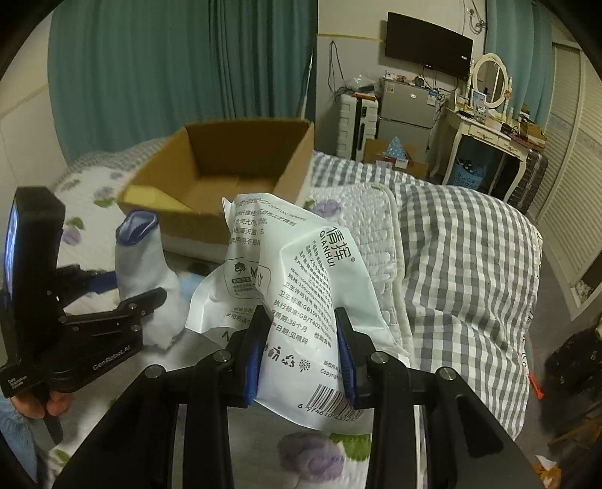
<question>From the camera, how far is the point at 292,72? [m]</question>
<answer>1.58</answer>
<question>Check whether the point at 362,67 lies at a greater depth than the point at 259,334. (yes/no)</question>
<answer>Yes.</answer>
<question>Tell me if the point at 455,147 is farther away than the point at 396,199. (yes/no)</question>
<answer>Yes.</answer>
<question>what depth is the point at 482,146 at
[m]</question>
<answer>1.40</answer>
